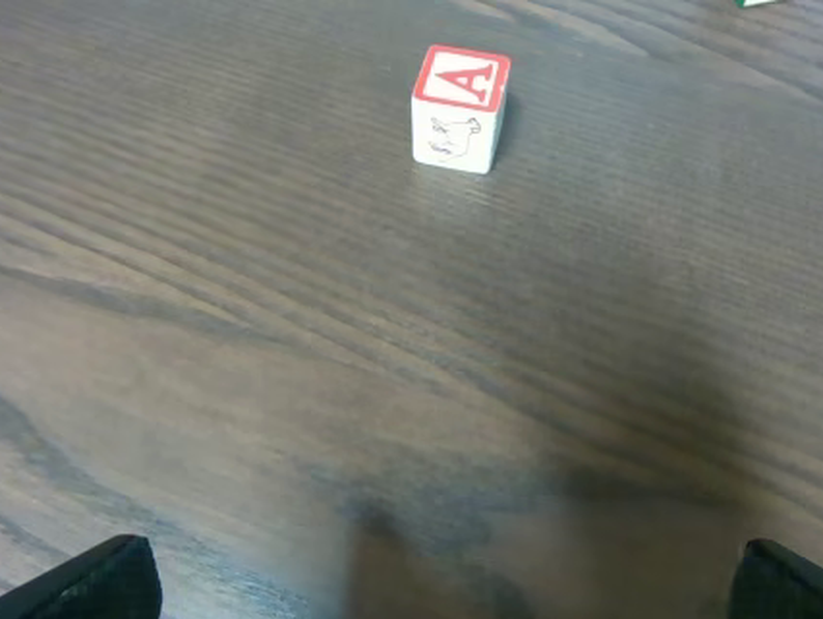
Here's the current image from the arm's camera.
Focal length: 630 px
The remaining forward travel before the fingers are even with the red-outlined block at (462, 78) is 169 mm.
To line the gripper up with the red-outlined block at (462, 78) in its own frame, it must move 61 mm up.
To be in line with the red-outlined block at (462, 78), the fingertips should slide 9 mm right.
